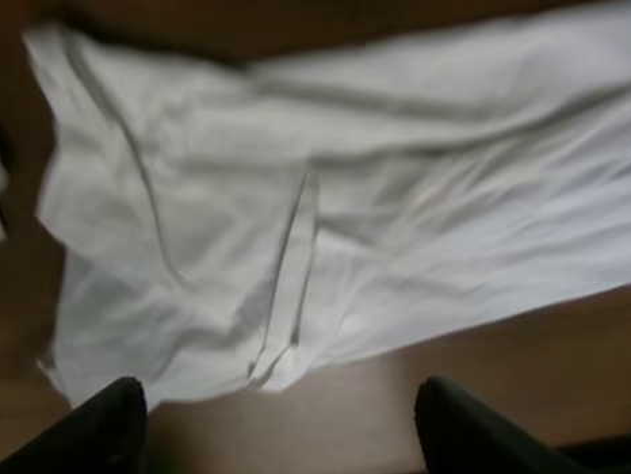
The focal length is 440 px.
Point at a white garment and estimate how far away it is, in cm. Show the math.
Pixel: (320, 207)
Opposite edges: (370, 45), (383, 351)
Size in pixels = √((383 - 370)² + (351 - 45)²) = 306 px
Physical size ≈ 20.7 cm
Depth = focal length · physical size / size in pixels = 440 · 20.7 / 306 = 29.8 cm
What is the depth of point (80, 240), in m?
0.272
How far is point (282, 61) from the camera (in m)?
0.260
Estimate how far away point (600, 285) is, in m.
0.317
